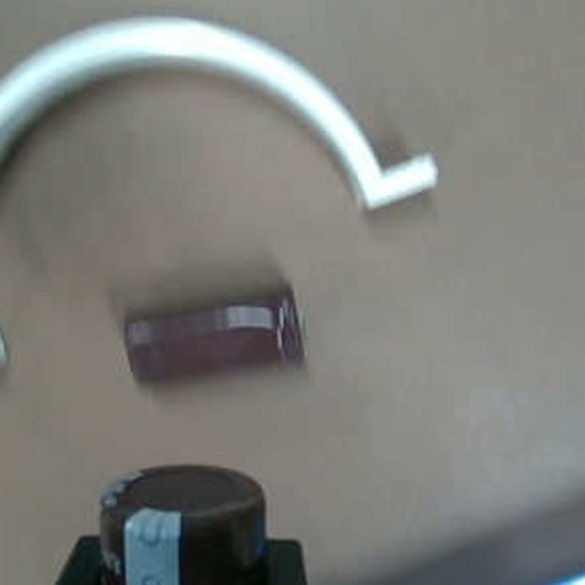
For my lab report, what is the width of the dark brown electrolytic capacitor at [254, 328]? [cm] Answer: 2.3
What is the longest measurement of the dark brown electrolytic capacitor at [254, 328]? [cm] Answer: 6.1
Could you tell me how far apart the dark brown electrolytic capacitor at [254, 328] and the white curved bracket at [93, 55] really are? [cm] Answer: 10.8
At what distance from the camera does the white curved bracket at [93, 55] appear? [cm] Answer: 26.4
